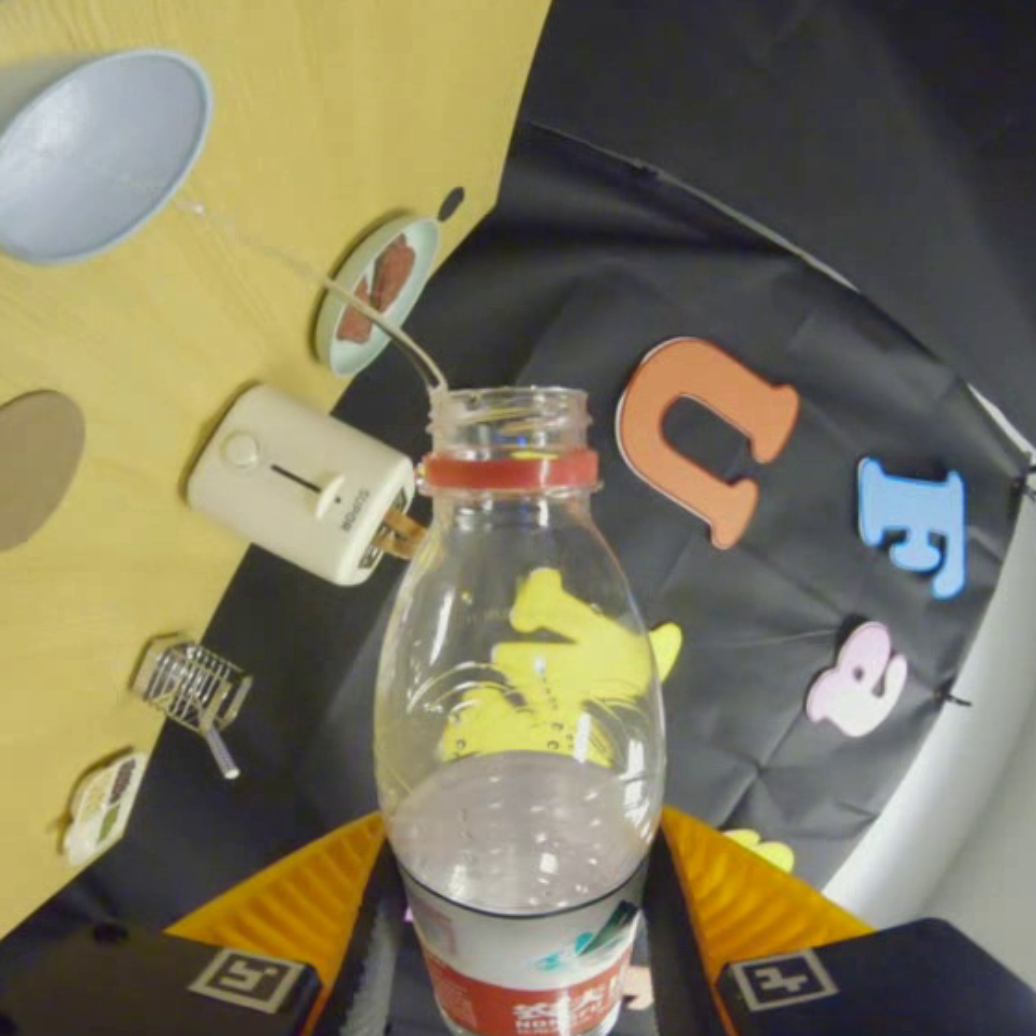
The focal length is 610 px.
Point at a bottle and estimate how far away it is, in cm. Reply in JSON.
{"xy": [522, 726], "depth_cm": 9.9}
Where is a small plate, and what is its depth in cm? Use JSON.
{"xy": [348, 356], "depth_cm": 57.8}
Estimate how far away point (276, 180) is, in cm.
29.0
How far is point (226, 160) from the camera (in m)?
0.232
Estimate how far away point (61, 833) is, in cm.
46.1
